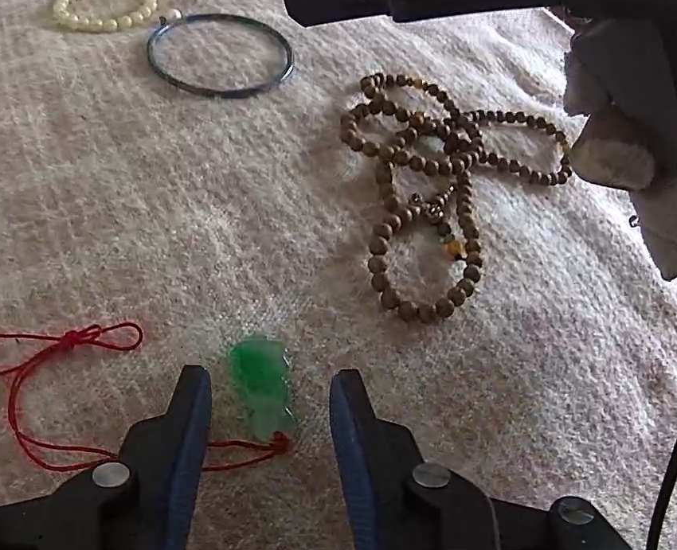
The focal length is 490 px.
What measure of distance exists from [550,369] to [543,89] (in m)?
0.21

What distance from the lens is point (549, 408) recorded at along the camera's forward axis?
0.521 ft

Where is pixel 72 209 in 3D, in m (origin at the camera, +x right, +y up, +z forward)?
(-0.087, 0.021, 0.144)

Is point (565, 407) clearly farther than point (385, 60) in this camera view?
No

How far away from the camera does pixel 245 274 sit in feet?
0.50

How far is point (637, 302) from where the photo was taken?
0.20 meters

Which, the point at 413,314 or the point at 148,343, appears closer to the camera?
the point at 148,343

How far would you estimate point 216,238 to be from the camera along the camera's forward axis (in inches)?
6.15

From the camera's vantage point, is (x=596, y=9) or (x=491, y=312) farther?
(x=491, y=312)

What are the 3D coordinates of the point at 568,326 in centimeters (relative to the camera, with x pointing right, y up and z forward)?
(9.3, -2.1, 18.1)

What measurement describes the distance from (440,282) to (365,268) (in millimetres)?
28

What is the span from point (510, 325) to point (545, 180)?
93 mm

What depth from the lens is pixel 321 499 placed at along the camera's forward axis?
122 mm

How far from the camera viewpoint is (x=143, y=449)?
8.3cm

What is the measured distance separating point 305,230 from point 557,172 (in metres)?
0.15

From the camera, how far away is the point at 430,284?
6.74 inches

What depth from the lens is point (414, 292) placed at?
0.17 m
